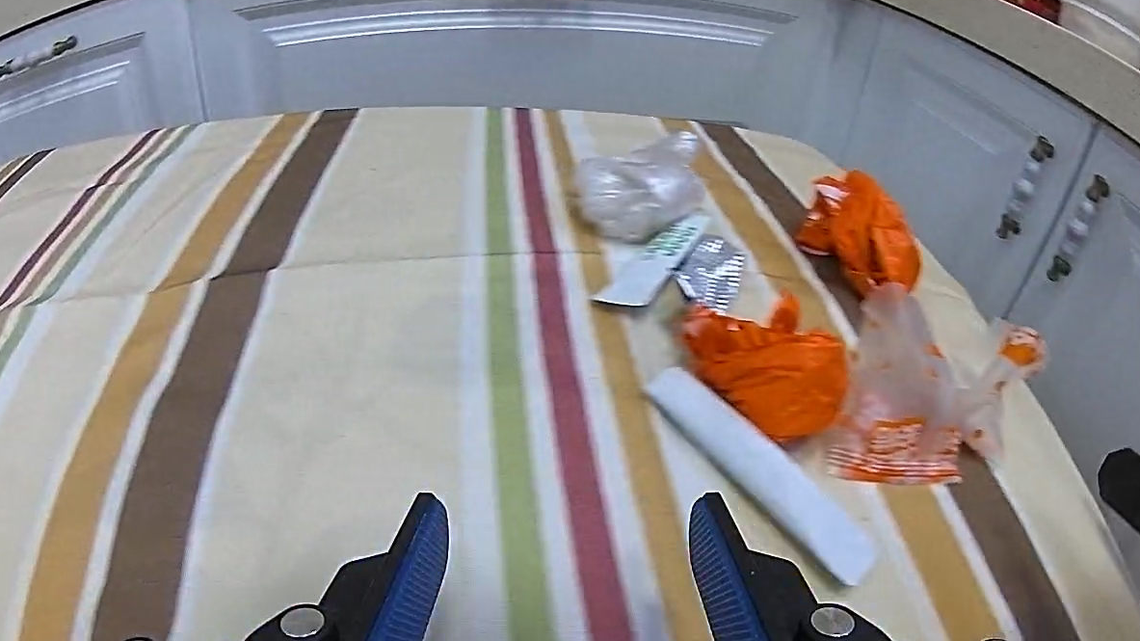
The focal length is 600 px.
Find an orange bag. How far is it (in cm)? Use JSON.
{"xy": [780, 376], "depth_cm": 17.9}
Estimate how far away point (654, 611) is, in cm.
15.0
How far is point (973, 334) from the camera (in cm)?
25.9
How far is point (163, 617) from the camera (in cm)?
12.7
